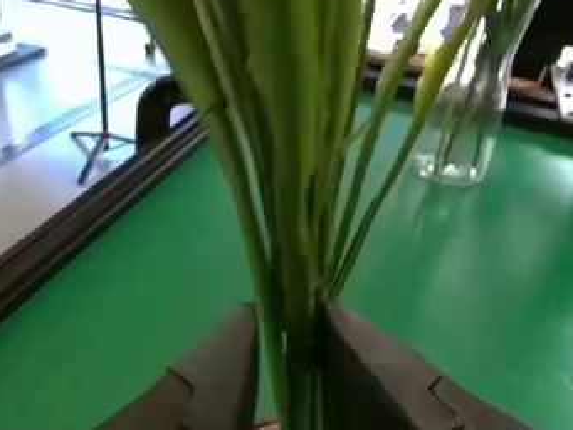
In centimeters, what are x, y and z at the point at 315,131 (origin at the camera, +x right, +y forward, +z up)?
(0.5, 9.5, 1.4)

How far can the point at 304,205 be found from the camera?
98mm

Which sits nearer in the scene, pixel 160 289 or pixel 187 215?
pixel 160 289

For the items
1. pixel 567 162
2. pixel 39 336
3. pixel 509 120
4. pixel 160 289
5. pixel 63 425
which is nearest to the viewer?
pixel 63 425

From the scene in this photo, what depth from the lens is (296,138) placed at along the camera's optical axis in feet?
0.306

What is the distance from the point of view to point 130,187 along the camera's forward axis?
0.357m

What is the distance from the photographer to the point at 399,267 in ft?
1.111

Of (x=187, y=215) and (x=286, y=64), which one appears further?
(x=187, y=215)

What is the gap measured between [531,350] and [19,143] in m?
2.212

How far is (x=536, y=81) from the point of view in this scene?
0.648 meters

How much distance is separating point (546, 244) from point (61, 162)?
1.972 meters

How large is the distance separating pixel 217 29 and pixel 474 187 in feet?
1.267

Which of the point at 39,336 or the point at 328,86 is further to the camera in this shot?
the point at 39,336

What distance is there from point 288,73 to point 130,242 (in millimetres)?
256

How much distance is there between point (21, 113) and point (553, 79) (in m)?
2.257

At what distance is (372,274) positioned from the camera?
1.078 ft

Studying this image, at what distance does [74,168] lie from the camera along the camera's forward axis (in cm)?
200.8

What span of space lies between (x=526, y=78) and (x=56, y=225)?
0.557m

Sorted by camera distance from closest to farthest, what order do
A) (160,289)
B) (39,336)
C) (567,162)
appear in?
(39,336) → (160,289) → (567,162)

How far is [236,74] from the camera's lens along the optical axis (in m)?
0.089

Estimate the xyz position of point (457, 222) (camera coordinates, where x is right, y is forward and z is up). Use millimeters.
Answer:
(119, 391, -5)

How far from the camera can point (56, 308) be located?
269 mm

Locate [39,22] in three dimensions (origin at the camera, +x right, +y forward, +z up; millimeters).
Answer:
(-1551, 3310, 1209)
